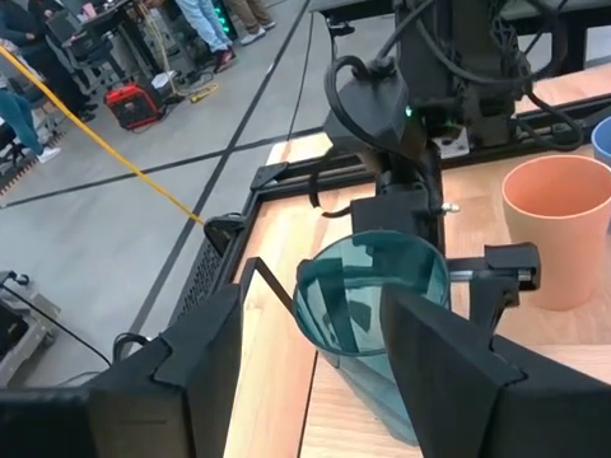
Input: Okay so which is closer to the fingers, the orange cup at (559,188) or the teal tumbler?
Output: The teal tumbler
